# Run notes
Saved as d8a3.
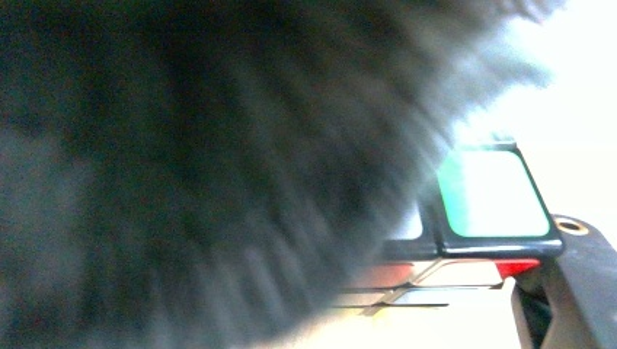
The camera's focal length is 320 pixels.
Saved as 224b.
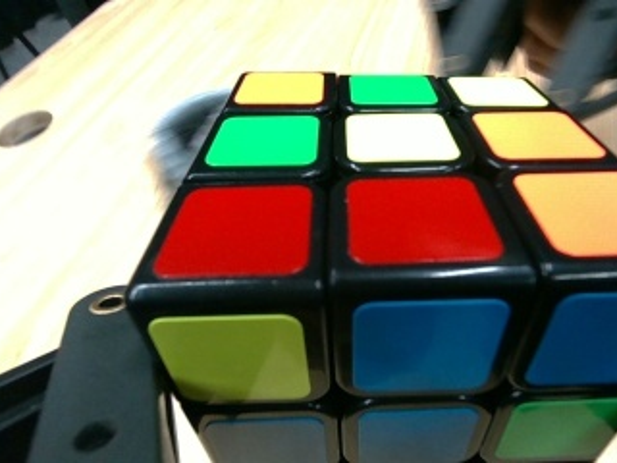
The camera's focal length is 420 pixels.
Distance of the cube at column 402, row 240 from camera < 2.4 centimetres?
No.
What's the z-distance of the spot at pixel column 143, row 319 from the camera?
5.4 centimetres.
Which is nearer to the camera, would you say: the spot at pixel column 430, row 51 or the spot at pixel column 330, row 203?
The spot at pixel column 330, row 203.
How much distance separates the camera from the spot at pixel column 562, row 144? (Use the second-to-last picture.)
14.7 centimetres.
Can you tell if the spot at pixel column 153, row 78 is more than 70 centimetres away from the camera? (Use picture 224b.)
No.
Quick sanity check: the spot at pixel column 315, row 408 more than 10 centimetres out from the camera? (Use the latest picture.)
No.
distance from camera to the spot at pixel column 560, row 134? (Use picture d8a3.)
14.9 centimetres.
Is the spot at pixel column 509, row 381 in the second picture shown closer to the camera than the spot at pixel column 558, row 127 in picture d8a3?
Yes.
